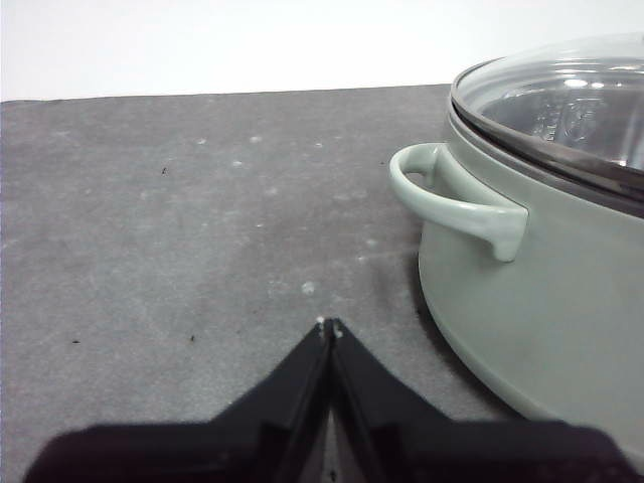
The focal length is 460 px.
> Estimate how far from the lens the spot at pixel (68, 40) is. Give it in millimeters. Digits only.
675
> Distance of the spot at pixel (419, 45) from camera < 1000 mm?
yes
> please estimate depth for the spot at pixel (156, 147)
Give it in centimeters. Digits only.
54.7
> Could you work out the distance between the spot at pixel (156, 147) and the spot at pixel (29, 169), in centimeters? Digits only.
13.3
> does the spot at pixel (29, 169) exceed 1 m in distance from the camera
no
